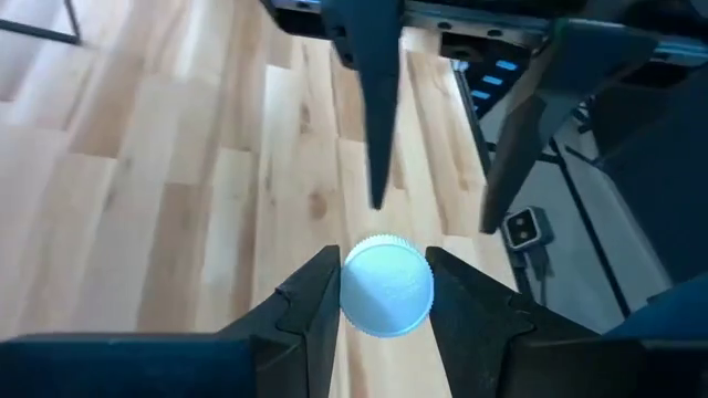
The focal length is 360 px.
1. Of the white cap at (x=385, y=285) and the surface at (x=579, y=287), is the latter farther from the camera?
yes
2. I'd like the distance from the camera to the surface at (x=501, y=377). A rough figure will do.
6 cm, roughly.
3. I want the one farther from the camera, the surface at (x=673, y=258) or the surface at (x=55, y=155).
The surface at (x=673, y=258), it's more distant.
